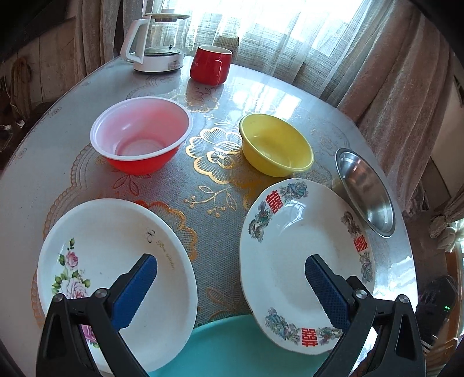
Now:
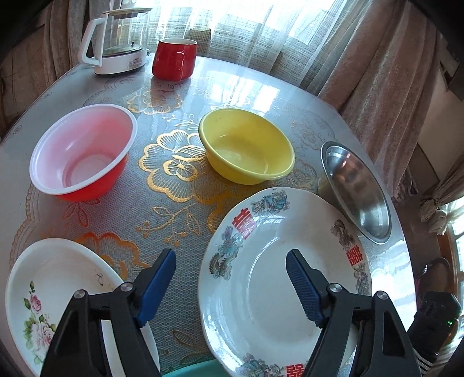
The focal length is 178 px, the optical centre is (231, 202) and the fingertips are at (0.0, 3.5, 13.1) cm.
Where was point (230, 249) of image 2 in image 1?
[263, 218]
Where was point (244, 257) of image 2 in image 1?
[272, 229]
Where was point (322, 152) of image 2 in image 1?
[336, 156]
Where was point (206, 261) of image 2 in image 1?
[246, 224]
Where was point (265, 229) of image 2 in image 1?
[289, 210]
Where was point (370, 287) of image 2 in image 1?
[373, 272]
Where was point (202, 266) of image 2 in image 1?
[243, 228]
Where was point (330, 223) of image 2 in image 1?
[341, 214]
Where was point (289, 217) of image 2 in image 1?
[308, 203]
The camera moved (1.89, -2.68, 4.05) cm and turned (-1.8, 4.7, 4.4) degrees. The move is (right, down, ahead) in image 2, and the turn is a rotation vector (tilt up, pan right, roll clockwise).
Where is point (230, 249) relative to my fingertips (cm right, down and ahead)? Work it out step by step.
Match in image 1: (263, 218)
Lens distortion: small
Without the rotation = (263, 218) rotated by (1.8, -4.7, -4.4) degrees = (249, 210)
Disparity in y = 210 - 249 = -39 px
Pixels from centre = 210 - 202 = 8 px
Depth = (focal length × move down - pixels from centre × move ahead) / disparity = (178 × (-2.68) - 8 × 4.05) / (-39) = (-477.04 - 32.4) / (-39) = -509.44 / (-39) = 13.1 cm
Right of the camera = (x - centre x) × depth / focal length = (230 - 231) × 13.1 / 178 = -0.1 cm
Down from the camera = (y - centre y) × depth / focal length = (249 - 202) × 13.1 / 178 = 3.5 cm
Offset = (right, down, depth) - fingertips = (-0.1, 3.5, 13.1) - (0.0, 3.5, 13.1) = (-0.1, 0.0, 0.0) cm
Would the fingertips close on that exact spot? yes
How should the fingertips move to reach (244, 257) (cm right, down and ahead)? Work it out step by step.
Match in image 1: (272, 229)
Lens distortion: small
Without the rotation = (272, 229) rotated by (1.8, -4.7, -4.4) degrees = (258, 220)
Disparity in y = 220 - 257 = -37 px
Pixels from centre = 220 - 202 = 18 px
Depth = (focal length × move down - pixels from centre × move ahead) / disparity = (178 × (-2.68) - 18 × 4.05) / (-37) = (-477.04 - 72.9) / (-37) = -549.94 / (-37) = 14.9 cm
Right of the camera ≈ 1.2 cm
Down from the camera ≈ 4.8 cm
Offset = (right, down, depth) - fingertips = (1.2, 4.8, 14.9) - (0.0, 3.5, 13.1) = (1.2, 1.3, 1.8) cm
Would the fingertips close on that exact spot? maybe
